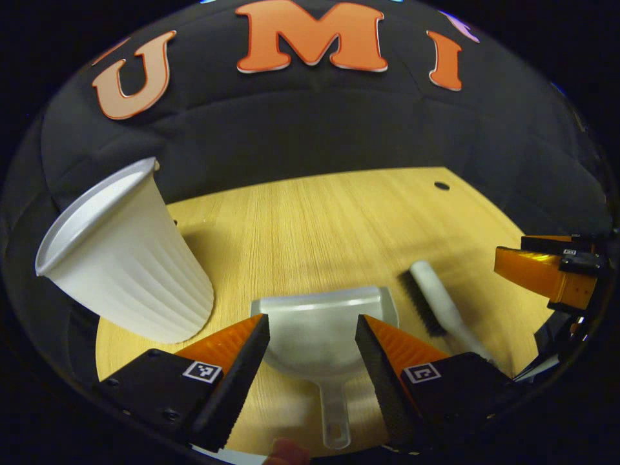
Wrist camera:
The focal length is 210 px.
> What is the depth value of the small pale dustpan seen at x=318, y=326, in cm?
20.5
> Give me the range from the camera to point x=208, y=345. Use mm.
86
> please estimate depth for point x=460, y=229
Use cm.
30.1
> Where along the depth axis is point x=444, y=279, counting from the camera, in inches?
9.2
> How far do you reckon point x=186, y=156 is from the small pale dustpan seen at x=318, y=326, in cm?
41.9
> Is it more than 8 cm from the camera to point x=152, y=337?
Yep
